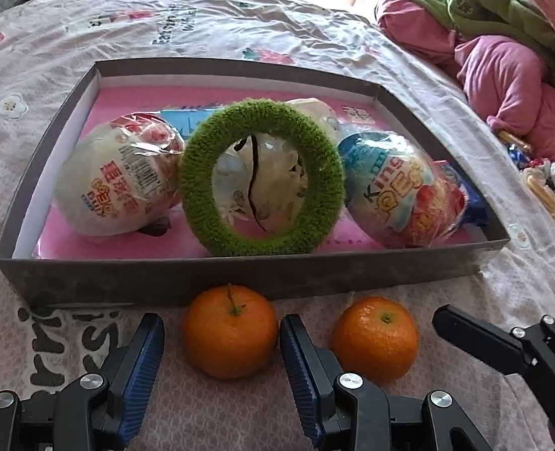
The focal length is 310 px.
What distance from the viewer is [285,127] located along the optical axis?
0.13 m

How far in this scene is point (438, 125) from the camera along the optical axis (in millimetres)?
385

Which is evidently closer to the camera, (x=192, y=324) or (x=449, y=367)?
(x=192, y=324)

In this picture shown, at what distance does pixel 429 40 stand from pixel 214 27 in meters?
0.67

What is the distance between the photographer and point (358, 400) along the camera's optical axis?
7.0 cm

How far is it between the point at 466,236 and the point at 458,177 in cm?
4.5

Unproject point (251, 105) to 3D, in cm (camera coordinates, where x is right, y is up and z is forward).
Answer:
(-1.0, 5.2, 12.8)

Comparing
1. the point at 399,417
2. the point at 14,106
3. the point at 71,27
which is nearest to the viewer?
the point at 399,417

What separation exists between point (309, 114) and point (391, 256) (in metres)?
0.09

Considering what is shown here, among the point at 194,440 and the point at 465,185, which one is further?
the point at 465,185

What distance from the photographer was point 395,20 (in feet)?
2.44

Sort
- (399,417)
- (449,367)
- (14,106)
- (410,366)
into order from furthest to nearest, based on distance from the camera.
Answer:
(14,106), (449,367), (410,366), (399,417)

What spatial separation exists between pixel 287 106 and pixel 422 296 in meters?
0.13

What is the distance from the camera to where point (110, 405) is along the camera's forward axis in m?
0.06

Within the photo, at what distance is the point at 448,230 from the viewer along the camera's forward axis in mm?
154

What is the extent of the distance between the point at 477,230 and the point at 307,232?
0.533 ft

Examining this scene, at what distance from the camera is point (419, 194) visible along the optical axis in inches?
5.36

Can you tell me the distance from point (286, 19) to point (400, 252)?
577 mm

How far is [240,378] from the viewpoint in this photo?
0.374 feet

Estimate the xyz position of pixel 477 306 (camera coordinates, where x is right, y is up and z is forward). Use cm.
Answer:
(13.9, -5.2, 17.5)

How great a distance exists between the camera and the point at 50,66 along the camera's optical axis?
241 millimetres

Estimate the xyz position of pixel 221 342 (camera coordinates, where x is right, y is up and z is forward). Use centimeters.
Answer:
(-1.9, -4.2, 10.4)

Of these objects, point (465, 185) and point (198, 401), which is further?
point (465, 185)
